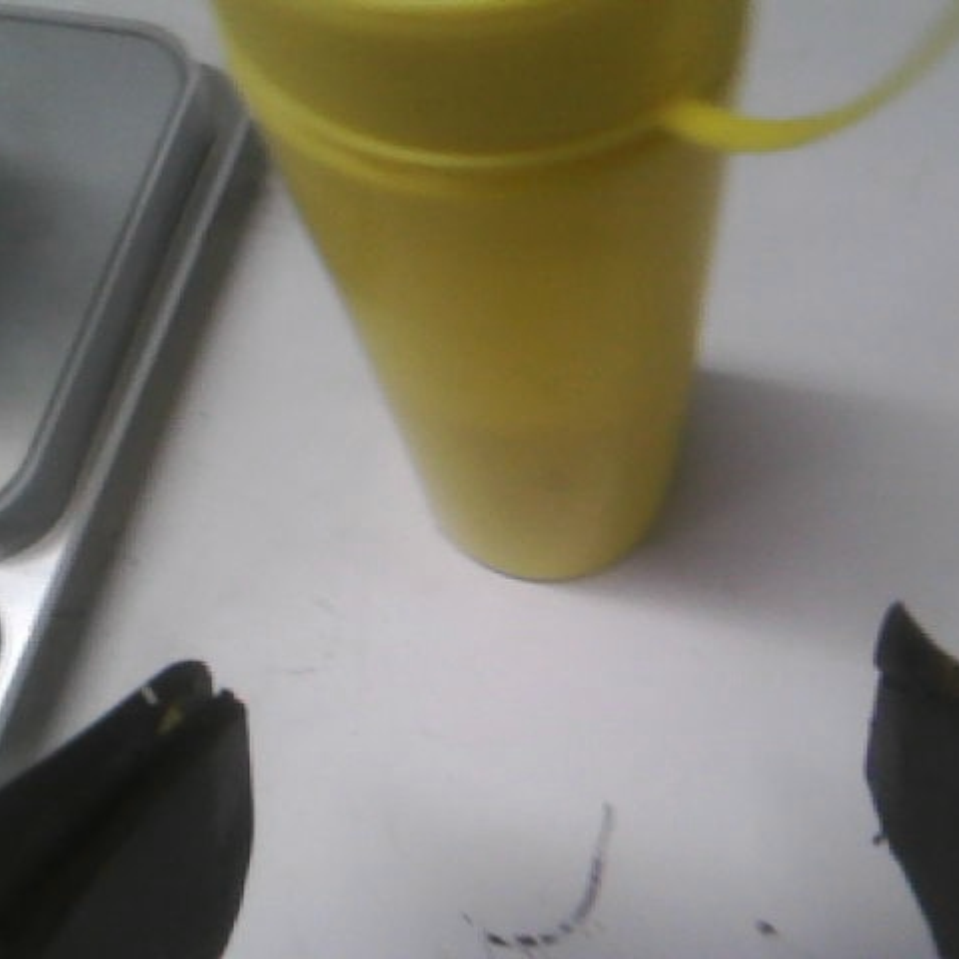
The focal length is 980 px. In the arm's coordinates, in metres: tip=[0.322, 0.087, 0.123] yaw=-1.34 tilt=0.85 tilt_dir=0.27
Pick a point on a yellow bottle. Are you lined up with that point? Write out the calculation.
Yellow bottle: at (518, 298)
Going straight down, the gripper lands at: (577, 838)
Offset right in the picture ≈ -0.003 m
Offset up in the picture ≈ 0.046 m
Picture right, in the arm's axes = (cos(yaw), sin(yaw)) = (cos(-1.34), sin(-1.34)) = (0.229, -0.973)
Picture up, in the arm's axes = (-sin(yaw), cos(yaw)) = (0.973, 0.229)
Move = offset right * picture right + offset up * picture up = -0.003 * (0.229, -0.973) + 0.046 * (0.973, 0.229) = (0.044, 0.013) m
Goal = tip + move = (0.322, 0.087) + (0.044, 0.013) = (0.366, 0.100) m
Length of the move = sqrt(0.044^2 + 0.013^2) = 0.046 m
Lined up (within 0.02 m)? 0.046 >= 0.02, so no
